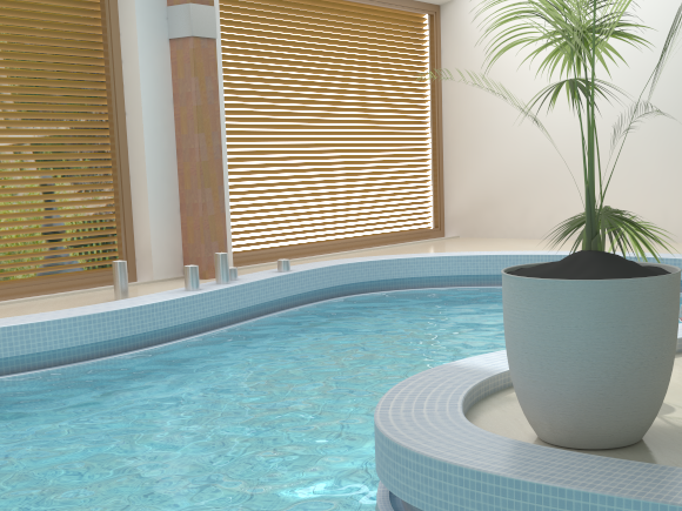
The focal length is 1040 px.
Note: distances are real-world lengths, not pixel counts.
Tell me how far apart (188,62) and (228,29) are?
5.04ft

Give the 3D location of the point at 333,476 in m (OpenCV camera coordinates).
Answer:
(-0.03, 0.94, 4.40)

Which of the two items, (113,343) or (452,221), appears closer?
(113,343)

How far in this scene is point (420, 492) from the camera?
11.6 feet

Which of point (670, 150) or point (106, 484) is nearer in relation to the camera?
point (106, 484)

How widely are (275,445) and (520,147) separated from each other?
8969mm

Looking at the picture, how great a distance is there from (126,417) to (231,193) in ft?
18.8

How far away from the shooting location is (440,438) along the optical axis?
12.1 ft

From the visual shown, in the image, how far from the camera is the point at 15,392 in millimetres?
6347

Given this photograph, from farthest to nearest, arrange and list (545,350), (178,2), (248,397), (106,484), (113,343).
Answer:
(178,2), (113,343), (248,397), (106,484), (545,350)

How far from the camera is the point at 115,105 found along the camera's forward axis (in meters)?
9.62

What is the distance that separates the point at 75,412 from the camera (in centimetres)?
576

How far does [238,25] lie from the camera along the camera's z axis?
11213 mm

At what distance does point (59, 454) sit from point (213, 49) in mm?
5632

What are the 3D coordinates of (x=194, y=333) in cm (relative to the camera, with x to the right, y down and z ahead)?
(-115, 62, 827)

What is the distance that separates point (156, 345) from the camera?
7.76 metres

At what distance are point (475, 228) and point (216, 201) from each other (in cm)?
482

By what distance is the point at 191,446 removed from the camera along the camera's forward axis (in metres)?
4.96

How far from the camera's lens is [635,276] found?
3.64 m

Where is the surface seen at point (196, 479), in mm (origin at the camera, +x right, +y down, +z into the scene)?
(-614, 958, 4434)

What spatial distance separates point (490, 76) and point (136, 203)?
5556mm

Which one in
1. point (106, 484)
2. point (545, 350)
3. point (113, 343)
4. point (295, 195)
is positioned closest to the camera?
point (545, 350)

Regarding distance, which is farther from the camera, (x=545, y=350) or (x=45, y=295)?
(x=45, y=295)
